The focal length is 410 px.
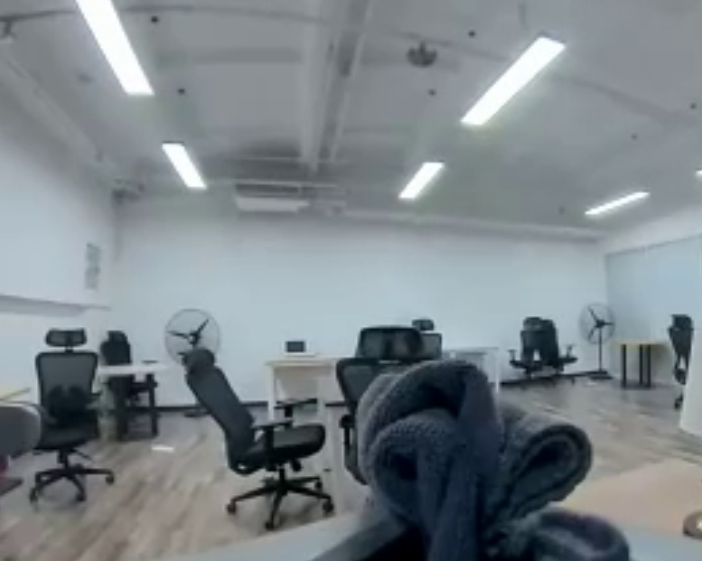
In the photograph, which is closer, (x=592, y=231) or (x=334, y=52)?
(x=334, y=52)

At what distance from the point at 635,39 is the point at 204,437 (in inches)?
226.15

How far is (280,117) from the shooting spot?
14.313 feet

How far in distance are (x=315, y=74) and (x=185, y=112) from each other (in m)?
1.580

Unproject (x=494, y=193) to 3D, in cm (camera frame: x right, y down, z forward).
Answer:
(212.8, -135.3, 589.1)

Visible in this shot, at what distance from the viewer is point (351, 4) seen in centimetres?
263.9

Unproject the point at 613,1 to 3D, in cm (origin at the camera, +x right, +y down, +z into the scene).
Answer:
(184.1, -221.2, 235.4)

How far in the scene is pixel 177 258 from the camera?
224.65 inches

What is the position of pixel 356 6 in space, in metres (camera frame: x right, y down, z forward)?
(-0.055, -1.921, 2.665)

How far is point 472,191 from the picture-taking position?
231.08 inches

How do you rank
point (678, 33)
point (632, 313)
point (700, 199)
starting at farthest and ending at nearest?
point (632, 313)
point (700, 199)
point (678, 33)

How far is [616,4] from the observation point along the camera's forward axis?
2370mm

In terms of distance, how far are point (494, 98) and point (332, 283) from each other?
3.604 m

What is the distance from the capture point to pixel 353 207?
577.6 cm

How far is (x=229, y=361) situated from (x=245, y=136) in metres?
2.857

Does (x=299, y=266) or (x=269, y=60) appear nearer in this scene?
(x=269, y=60)

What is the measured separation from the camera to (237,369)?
5601 millimetres

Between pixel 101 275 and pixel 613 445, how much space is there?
621.7 centimetres

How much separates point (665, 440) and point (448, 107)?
4.059 meters

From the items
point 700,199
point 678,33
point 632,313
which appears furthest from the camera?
point 632,313

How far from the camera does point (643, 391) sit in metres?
4.582

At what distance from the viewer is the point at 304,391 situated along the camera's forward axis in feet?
17.859

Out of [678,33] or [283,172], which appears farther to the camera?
[283,172]
